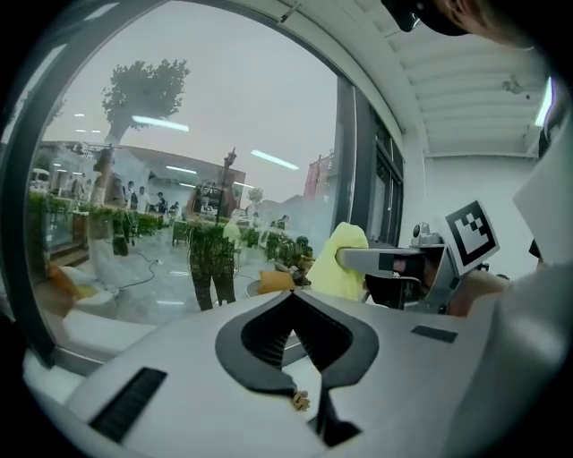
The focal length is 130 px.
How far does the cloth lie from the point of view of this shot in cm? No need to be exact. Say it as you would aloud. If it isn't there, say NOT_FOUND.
seventeen centimetres
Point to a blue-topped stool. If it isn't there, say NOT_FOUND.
NOT_FOUND
